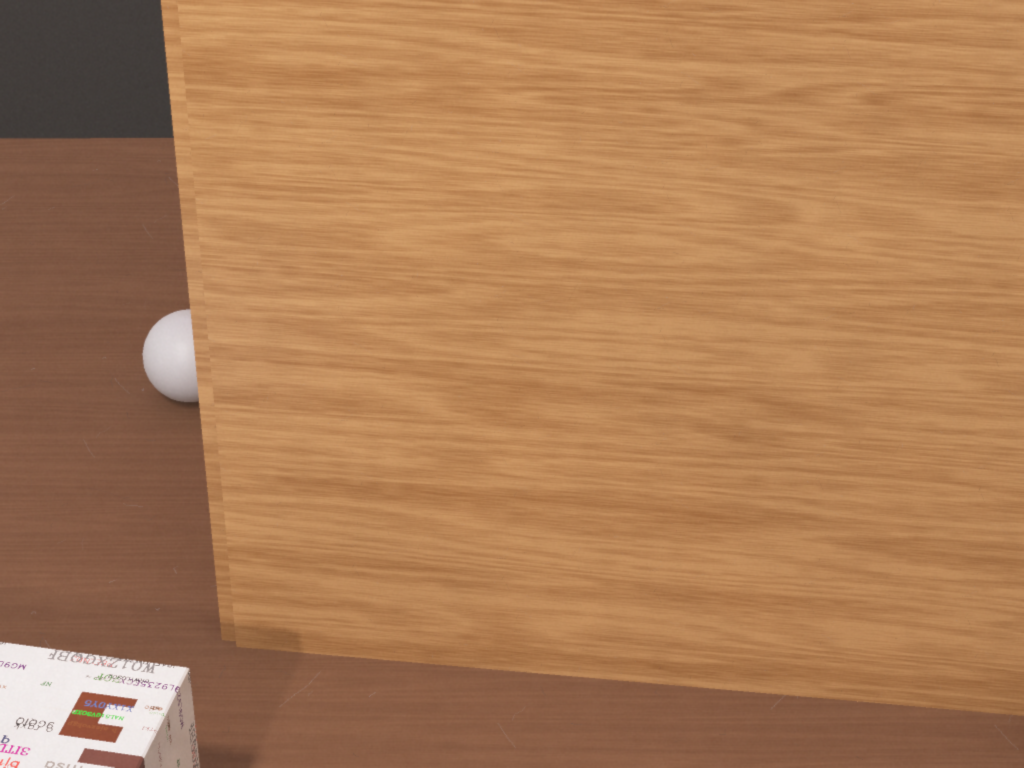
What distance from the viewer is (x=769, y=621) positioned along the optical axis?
1.030m

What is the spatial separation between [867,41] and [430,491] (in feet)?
0.836

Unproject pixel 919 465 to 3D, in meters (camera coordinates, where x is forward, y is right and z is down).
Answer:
(0.979, 0.151, 0.030)

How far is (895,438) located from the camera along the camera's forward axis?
0.974 m

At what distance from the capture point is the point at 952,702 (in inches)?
40.90

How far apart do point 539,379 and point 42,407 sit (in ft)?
1.095

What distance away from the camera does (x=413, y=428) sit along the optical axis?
1005 mm

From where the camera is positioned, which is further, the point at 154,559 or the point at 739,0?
the point at 154,559

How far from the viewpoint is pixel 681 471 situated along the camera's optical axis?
0.997 meters

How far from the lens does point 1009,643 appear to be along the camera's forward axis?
40.10 inches

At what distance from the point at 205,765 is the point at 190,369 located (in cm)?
24.1

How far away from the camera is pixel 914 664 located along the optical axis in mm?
1031

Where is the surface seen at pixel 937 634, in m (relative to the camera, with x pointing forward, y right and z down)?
(1.021, 0.165, 0.097)

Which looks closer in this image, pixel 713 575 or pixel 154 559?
pixel 713 575

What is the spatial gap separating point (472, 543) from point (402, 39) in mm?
217

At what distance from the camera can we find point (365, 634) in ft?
3.495

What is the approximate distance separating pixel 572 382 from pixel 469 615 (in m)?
0.122

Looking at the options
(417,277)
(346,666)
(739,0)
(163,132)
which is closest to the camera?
(739,0)

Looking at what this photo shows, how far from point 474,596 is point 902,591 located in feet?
0.551

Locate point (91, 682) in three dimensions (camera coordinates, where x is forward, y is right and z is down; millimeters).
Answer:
(947, -151, 107)

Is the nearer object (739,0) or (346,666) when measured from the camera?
(739,0)

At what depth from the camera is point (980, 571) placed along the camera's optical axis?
1.002 metres

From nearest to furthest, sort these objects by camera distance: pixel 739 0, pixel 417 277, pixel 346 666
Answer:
pixel 739 0 < pixel 417 277 < pixel 346 666
